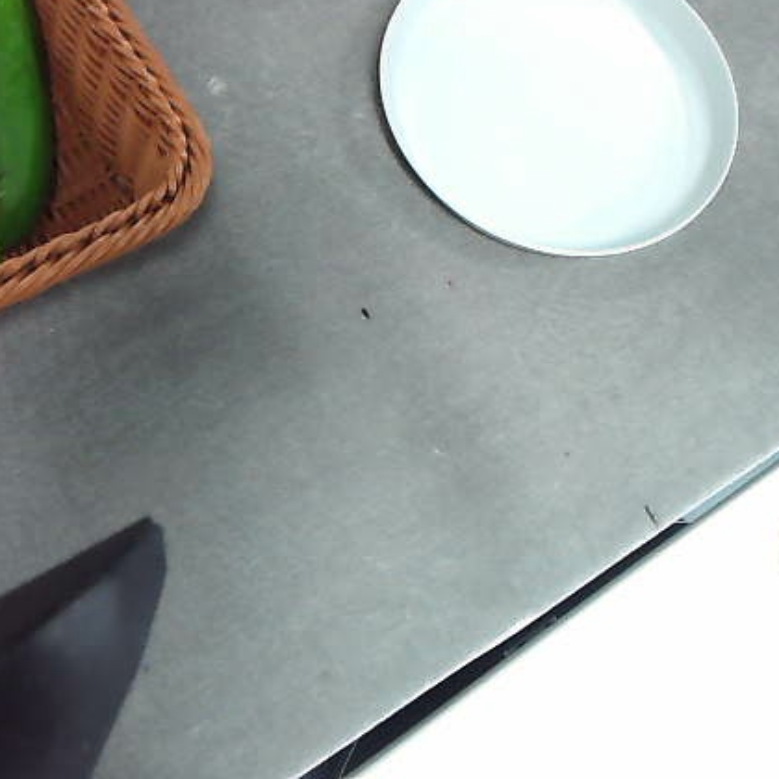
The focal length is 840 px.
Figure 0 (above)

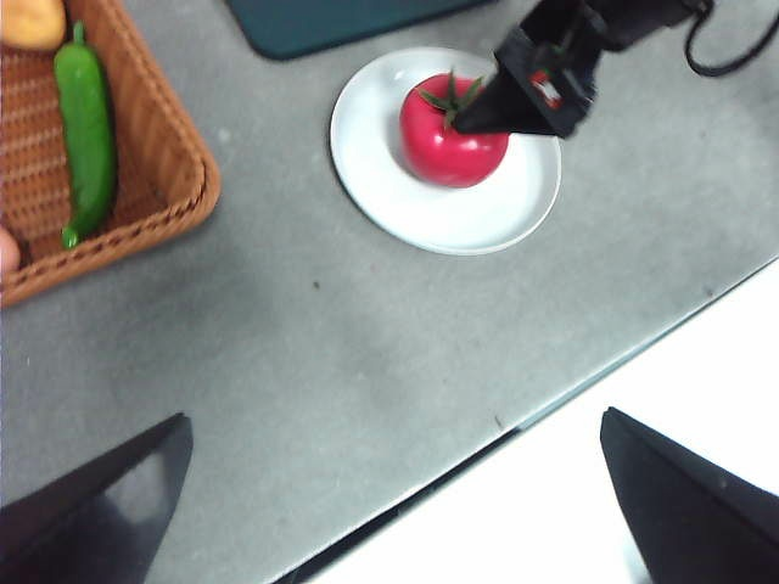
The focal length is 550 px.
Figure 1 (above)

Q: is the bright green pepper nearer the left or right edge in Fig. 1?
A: Left.
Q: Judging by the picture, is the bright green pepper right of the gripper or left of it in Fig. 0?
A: Left.
